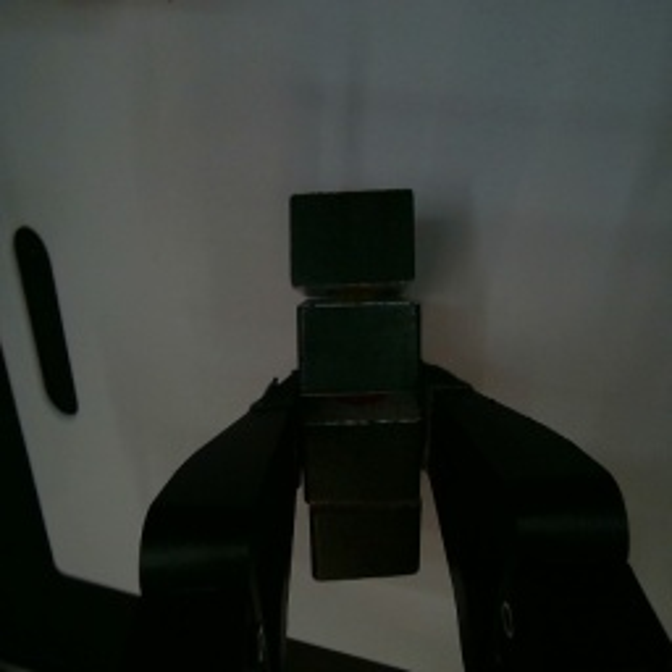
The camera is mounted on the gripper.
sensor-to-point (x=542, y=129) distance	13.4cm.
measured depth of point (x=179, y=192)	16.9cm.
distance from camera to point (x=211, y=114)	15.6cm.
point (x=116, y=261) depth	18.5cm.
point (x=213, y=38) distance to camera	14.7cm.
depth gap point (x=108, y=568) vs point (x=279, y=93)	10.7cm.
